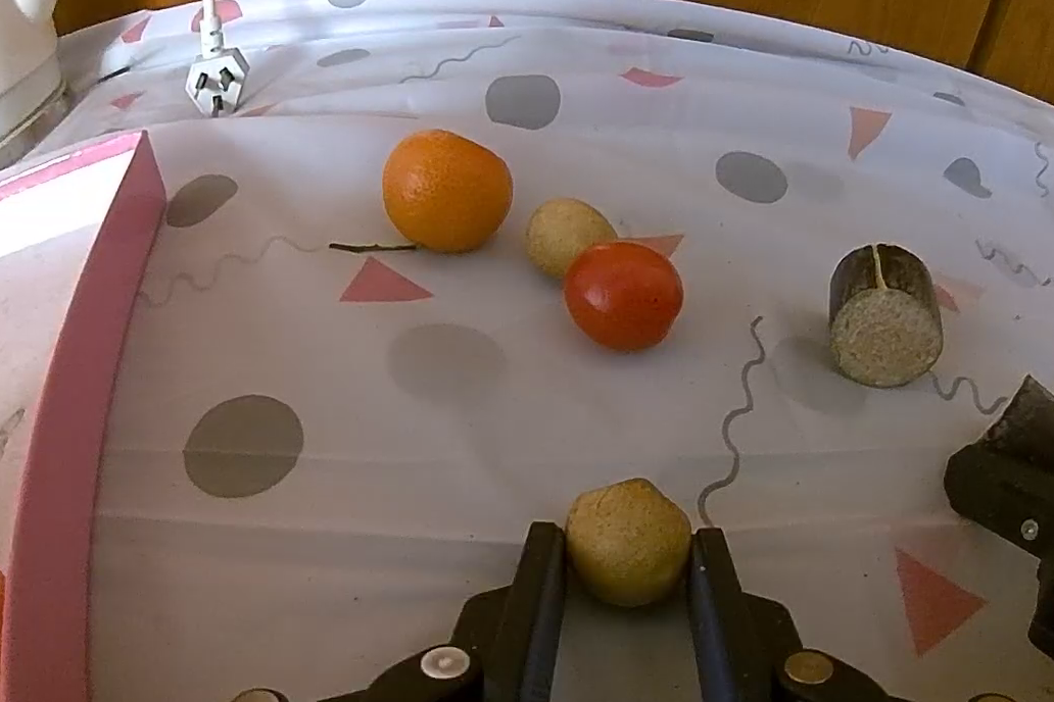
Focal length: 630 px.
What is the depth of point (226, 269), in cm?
16.3
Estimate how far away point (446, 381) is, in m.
0.149
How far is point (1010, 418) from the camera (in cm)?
14.4
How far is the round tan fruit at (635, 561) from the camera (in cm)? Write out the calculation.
Real size ≈ 2.3 cm
Edge pixels: (613, 485), (648, 603)
Size in the image = √((648 − 613)² + (603 − 485)²) = 123 px
Depth = focal length × real size / size in the image = 630 × 2.3 / 123 = 11.8 cm
